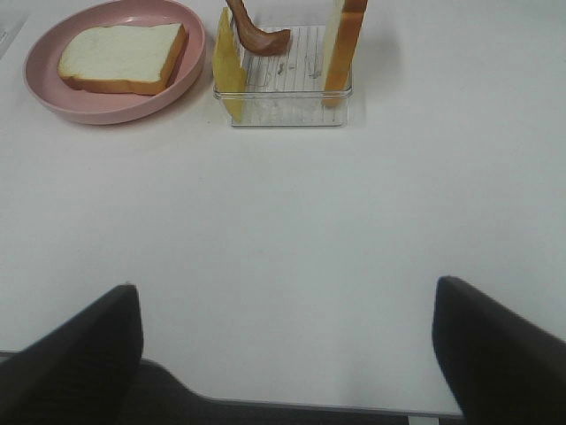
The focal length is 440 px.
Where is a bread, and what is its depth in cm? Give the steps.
Pixel: (118, 57)
Edges: (58, 63), (177, 58)
Apparent span = sqrt((177 - 58)**2 + (63 - 58)**2) = 119 px
Physical span ~ 13.0 cm
Distance from the camera = focal length * physical span / apparent span = 440 * 13.0 / 119 = 48.1 cm
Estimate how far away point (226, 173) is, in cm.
42.0
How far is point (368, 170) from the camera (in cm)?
40.9
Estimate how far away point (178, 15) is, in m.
0.541
